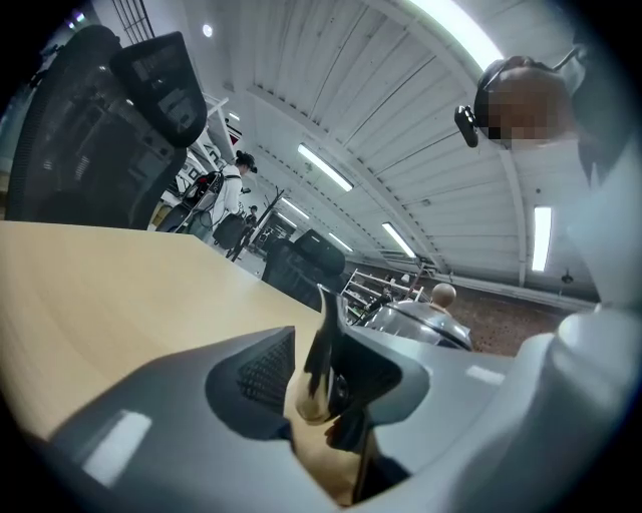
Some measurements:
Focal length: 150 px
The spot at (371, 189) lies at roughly 179.6 cm from the camera.
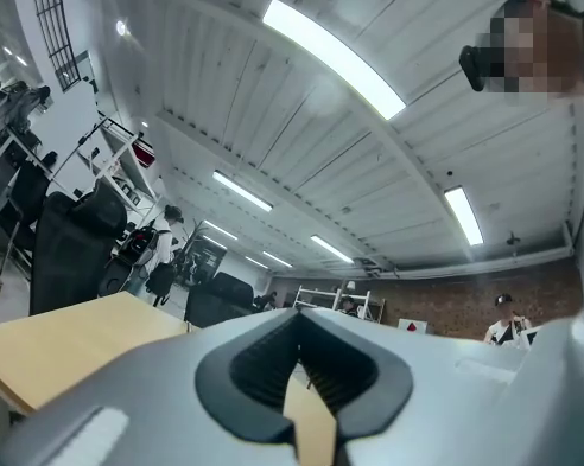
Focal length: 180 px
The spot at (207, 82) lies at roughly 122.5 cm from the camera.
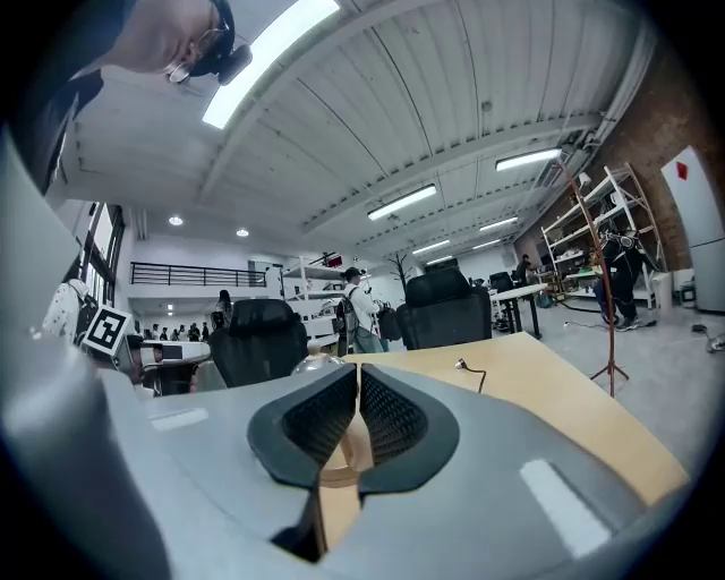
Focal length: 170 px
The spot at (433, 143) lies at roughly 128.4 cm from the camera.
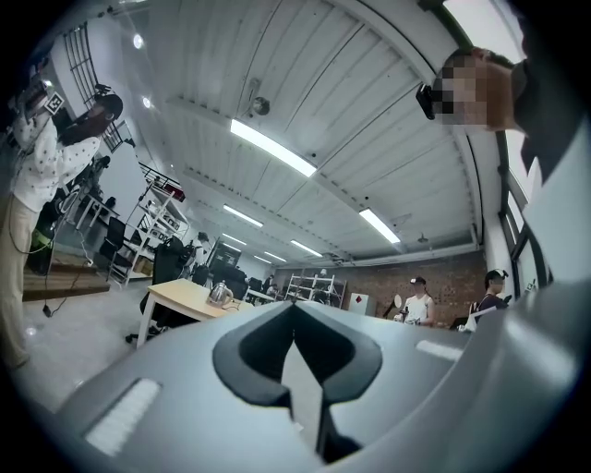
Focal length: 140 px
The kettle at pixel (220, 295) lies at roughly 76.8 cm from the camera.
